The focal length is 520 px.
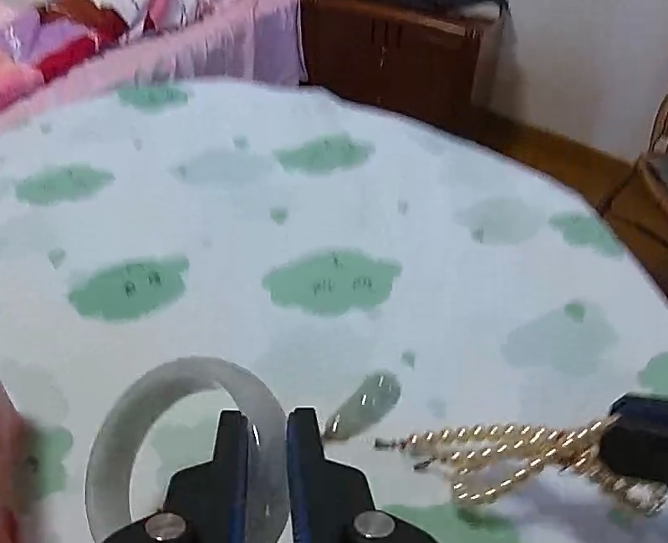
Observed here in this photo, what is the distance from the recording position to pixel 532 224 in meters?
0.316

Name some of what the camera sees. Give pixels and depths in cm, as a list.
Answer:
- cloud-printed desk (257, 185): 33.0 cm

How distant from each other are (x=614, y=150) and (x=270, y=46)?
1.218 meters

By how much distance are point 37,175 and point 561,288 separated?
0.355 m

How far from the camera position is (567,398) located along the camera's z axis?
22.4 cm

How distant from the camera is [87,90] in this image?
2.775 ft

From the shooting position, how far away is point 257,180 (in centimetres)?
33.3

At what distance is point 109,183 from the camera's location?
322 millimetres

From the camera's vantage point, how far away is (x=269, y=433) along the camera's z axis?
118mm

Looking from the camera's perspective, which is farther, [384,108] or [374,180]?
[384,108]

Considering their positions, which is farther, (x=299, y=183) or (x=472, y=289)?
(x=299, y=183)

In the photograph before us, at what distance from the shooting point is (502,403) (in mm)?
223

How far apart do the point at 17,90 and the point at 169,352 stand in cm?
81.8

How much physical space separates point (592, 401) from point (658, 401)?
93 mm

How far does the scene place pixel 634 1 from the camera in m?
1.264

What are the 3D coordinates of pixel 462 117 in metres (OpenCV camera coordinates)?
(0.369, -0.431, 1.375)

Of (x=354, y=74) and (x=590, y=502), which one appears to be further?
(x=354, y=74)

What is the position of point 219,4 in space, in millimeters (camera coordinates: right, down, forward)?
(-283, -715, 1215)
